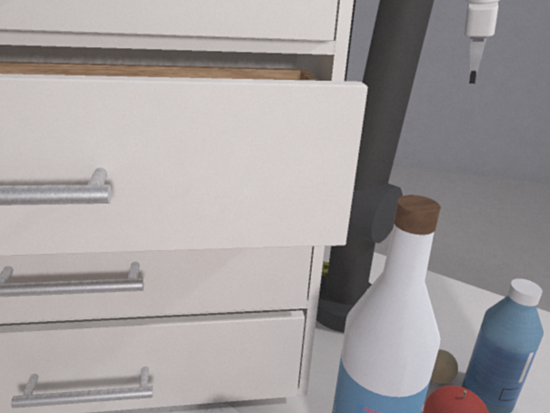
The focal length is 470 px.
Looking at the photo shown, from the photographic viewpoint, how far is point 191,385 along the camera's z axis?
1.653 feet

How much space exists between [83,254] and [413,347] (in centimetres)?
28.7

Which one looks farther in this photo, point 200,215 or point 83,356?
point 83,356

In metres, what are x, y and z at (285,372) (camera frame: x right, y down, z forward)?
(0.012, 0.182, 0.515)

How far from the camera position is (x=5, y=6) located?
319mm

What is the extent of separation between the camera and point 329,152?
30.5 cm

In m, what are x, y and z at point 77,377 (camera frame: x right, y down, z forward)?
(-0.201, 0.174, 0.477)

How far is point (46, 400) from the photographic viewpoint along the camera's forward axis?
0.440 m

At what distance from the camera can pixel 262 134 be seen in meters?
0.292

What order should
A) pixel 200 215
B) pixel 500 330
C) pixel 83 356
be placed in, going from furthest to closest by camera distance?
1. pixel 500 330
2. pixel 83 356
3. pixel 200 215

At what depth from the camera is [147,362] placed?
0.481m

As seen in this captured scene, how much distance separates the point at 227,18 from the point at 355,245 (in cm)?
35.4

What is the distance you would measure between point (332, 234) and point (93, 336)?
0.890ft

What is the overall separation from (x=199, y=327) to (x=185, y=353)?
0.121 feet

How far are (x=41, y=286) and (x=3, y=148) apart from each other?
152mm

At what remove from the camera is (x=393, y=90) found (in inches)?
21.14

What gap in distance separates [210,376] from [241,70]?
0.317 metres

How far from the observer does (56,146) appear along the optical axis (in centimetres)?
27.8

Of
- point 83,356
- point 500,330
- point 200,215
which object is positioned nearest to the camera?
point 200,215

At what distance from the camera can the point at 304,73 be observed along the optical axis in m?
0.424

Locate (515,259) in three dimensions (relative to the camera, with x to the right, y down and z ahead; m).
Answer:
(1.311, 0.289, 2.559)

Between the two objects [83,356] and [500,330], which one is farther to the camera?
[500,330]
